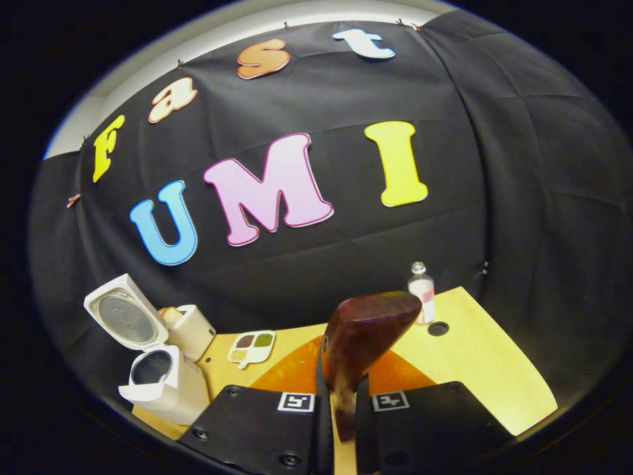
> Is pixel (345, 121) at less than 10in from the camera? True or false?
false
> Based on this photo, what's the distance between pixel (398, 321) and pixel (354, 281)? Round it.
Close to 26in.
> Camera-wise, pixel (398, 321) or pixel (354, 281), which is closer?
Pixel (398, 321), it seems.
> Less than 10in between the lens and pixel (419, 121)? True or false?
false
